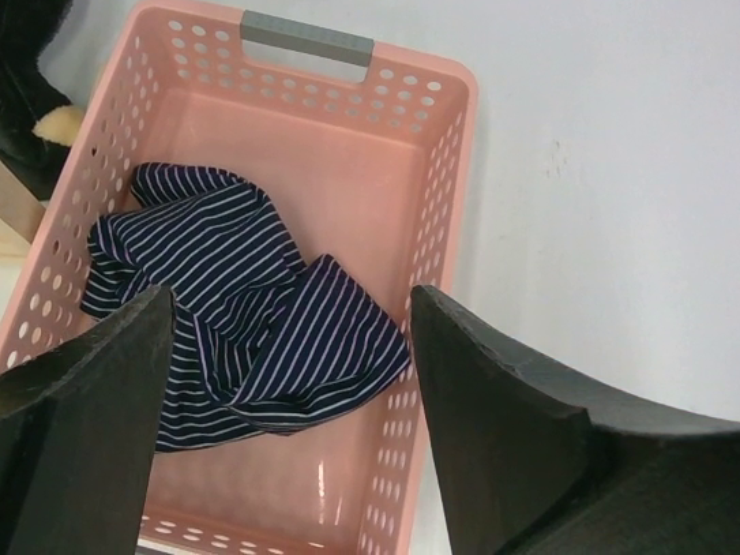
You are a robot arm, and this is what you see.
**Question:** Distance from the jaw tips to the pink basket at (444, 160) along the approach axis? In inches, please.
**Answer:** About 7 in along the axis.

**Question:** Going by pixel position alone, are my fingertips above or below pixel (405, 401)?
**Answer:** In the shot, the fingertips are above pixel (405, 401).

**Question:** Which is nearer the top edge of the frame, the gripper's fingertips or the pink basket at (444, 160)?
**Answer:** The pink basket at (444, 160) is closer to the top edge than the gripper's fingertips.

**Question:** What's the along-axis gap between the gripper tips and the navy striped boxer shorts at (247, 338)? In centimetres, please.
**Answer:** Estimated 7 cm.

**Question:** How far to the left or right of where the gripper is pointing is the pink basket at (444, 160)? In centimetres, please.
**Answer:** Estimate: 9 cm right.

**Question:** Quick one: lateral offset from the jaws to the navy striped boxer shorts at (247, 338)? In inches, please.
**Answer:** I'd say 1 in left.

